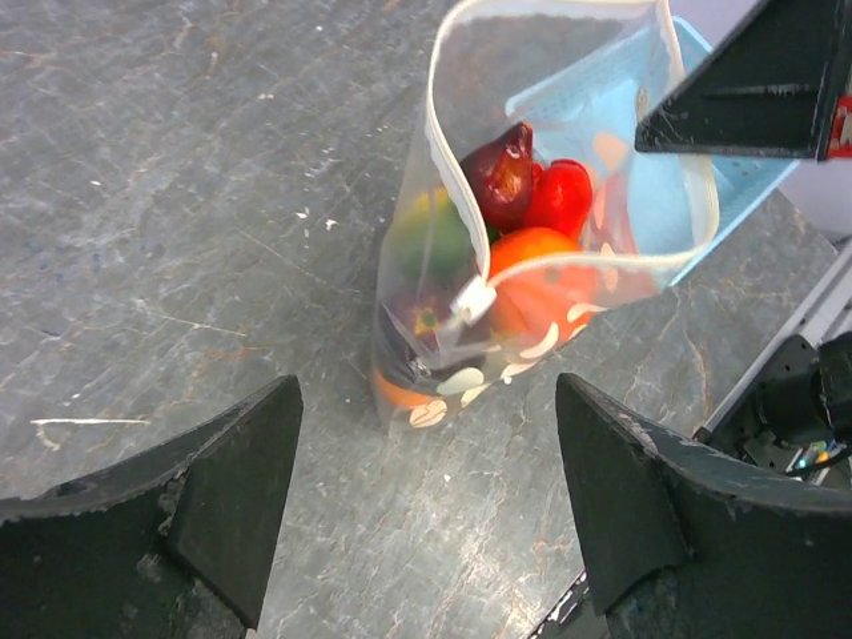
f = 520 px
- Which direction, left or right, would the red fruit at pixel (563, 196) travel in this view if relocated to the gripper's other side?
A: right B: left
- B: left
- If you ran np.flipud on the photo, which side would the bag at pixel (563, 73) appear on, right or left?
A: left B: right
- B: right
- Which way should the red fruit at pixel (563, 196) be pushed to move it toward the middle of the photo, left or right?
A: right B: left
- B: left
